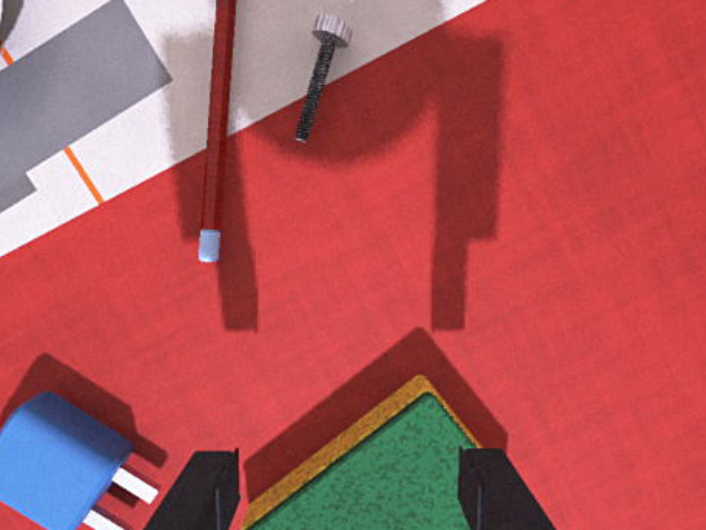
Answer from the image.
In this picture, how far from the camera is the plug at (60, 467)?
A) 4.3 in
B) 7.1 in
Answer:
B
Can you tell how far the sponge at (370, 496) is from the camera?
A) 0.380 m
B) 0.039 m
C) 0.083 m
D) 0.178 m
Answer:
D
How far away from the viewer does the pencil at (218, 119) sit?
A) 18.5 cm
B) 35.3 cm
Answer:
A
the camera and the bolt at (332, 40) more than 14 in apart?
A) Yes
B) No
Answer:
B
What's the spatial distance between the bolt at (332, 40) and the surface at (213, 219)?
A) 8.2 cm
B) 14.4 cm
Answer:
A
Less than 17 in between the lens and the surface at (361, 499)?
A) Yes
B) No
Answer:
A
